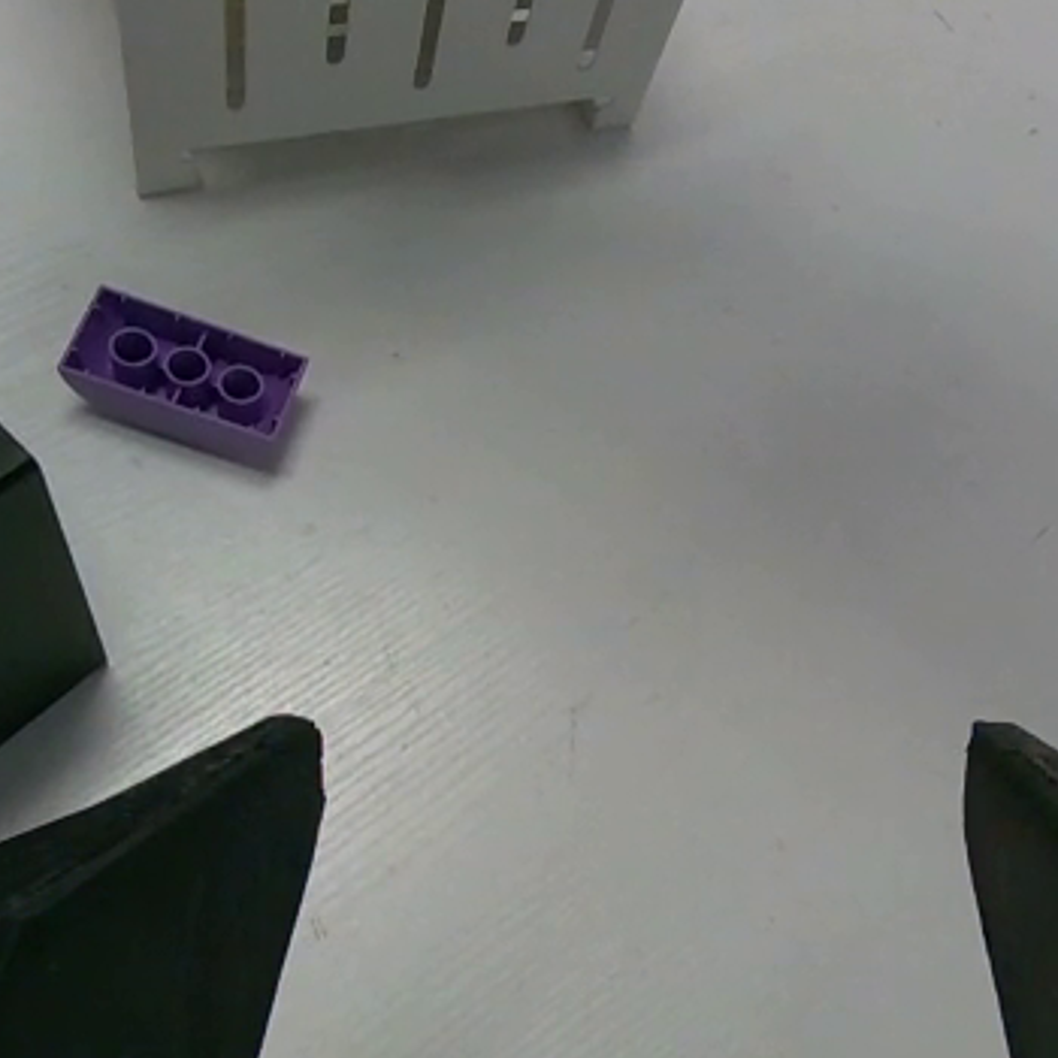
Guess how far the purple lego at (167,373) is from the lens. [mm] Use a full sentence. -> The z-distance from the camera to the purple lego at (167,373) is 351 mm.
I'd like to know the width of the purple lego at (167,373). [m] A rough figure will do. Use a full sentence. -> Side to side, the width of the purple lego at (167,373) is about 0.04 m.
